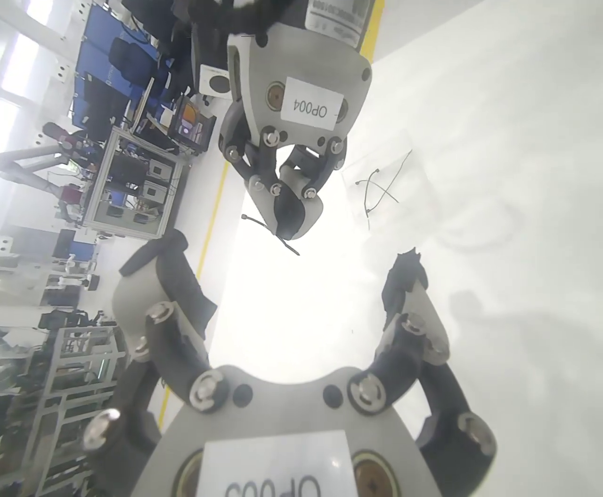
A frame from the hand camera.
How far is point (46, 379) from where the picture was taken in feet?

8.8

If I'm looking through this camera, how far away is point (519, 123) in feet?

0.7

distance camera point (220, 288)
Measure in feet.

6.1

